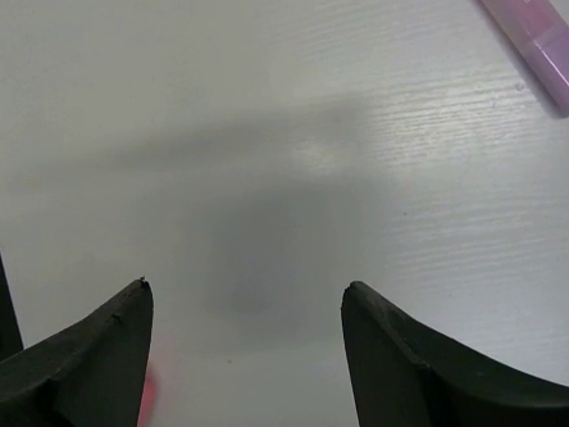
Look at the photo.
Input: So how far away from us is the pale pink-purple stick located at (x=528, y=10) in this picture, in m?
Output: 0.255 m
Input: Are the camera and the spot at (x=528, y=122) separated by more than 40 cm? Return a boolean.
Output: False
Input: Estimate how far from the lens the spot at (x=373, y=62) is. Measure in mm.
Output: 281 mm
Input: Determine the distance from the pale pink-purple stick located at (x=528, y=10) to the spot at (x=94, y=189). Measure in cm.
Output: 26.2 cm
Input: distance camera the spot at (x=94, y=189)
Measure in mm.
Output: 312 mm
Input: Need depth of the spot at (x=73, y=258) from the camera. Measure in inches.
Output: 12.6 in
